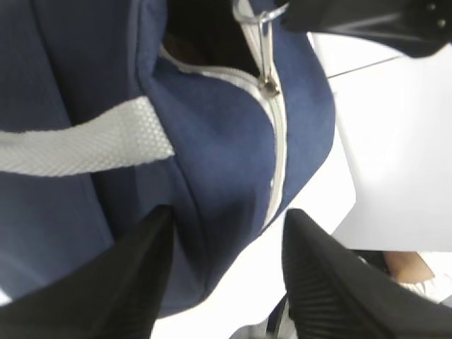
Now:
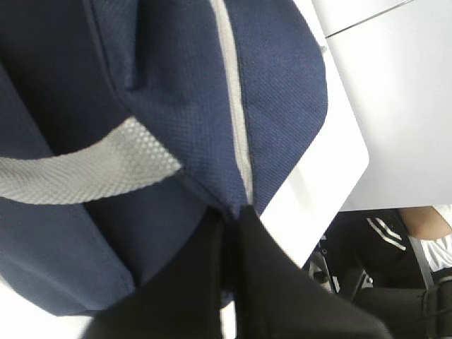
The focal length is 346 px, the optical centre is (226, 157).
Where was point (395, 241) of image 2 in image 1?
hidden
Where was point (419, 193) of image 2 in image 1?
[402, 237]
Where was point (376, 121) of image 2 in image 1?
[365, 162]
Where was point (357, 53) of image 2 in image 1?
[351, 97]
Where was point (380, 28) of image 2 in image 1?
[374, 76]
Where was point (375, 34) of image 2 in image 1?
[369, 82]
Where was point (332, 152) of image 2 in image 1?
[322, 188]
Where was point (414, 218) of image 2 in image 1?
[396, 262]
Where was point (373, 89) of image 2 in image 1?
[365, 132]
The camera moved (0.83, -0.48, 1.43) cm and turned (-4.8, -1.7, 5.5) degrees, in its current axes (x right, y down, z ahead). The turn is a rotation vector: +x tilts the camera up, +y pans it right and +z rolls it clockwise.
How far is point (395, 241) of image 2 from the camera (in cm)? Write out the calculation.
In image 1: hidden, so can't triangulate
Estimated depth ≈ 89.2 cm
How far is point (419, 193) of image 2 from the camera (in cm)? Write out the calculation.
In image 1: (402, 237)
Lens distortion: small
Corrected for the turn = (402, 237) rotated by (4.8, 1.7, -5.5) degrees = (418, 190)
Disparity in y = 190 - 193 = -3 px, too small to triangulate
Estimated depth ≈ 76.2 cm
